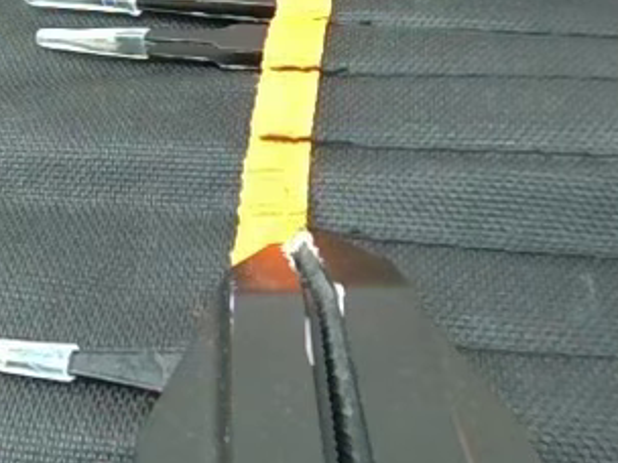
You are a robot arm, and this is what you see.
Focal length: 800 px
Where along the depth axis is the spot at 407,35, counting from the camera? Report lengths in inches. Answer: 5.6 inches, roughly.
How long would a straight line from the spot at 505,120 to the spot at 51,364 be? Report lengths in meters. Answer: That's roughly 0.076 meters.
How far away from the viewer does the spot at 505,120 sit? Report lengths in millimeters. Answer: Looks like 127 millimeters.
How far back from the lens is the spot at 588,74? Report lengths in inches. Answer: I'd estimate 5.2 inches.
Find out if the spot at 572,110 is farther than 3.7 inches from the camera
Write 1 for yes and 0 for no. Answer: 1
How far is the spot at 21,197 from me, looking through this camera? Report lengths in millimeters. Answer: It's about 123 millimeters away.
